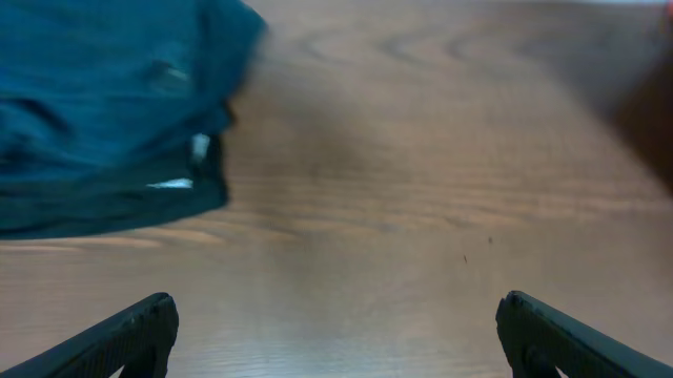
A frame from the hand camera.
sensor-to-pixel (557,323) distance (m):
0.075
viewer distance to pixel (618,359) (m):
0.061
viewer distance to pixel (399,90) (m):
0.436
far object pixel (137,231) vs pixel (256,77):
pixel (256,77)
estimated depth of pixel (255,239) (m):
0.356
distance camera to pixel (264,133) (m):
0.396
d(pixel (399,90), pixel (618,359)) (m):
0.407
